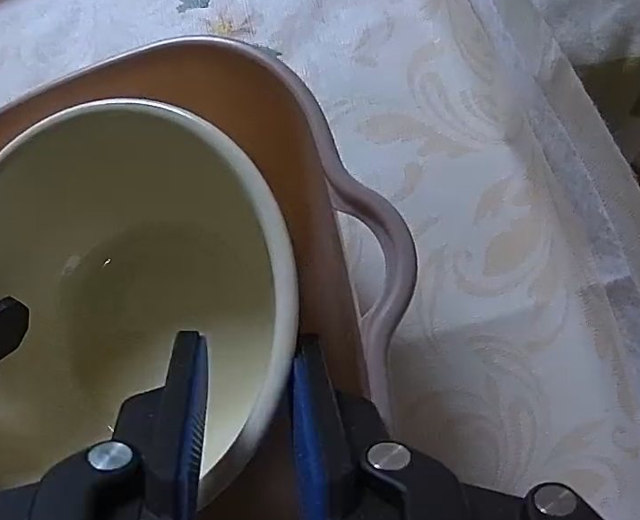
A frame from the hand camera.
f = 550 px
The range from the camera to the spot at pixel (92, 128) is 5.2 inches.
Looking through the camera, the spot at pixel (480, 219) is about 6.8 inches away.
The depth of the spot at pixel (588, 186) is 5.2 inches.
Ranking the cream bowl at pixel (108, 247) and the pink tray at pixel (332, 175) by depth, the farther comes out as the cream bowl.
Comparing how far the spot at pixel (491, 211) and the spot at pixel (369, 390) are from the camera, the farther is the spot at pixel (491, 211).
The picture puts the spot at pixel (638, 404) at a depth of 5.3 inches.
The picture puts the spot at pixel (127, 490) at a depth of 2.9 inches.
